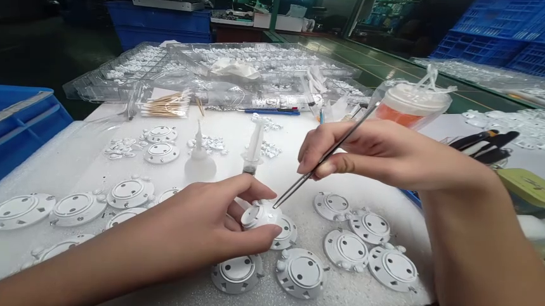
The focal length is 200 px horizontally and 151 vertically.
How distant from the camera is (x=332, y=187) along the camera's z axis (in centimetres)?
27.6

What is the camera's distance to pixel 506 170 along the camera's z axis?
0.26 metres

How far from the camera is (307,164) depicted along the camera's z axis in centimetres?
14.1

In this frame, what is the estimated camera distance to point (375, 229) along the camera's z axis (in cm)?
22.1

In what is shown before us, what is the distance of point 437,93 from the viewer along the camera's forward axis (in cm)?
28.0

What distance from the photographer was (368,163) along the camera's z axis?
142mm

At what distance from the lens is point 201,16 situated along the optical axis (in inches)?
50.21

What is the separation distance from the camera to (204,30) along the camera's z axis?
4.340 ft

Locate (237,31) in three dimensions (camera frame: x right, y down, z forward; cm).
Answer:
(-28.5, -130.2, 149.8)

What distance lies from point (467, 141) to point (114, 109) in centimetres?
56.4

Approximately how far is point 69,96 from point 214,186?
397 mm

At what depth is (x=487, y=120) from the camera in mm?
498

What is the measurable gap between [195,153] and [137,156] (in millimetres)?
110

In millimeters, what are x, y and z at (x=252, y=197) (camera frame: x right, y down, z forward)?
(-21, 58, 202)

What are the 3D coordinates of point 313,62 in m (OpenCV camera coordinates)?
(0.132, -0.385, 0.622)

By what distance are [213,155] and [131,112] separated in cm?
18.9

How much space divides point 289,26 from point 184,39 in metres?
0.80
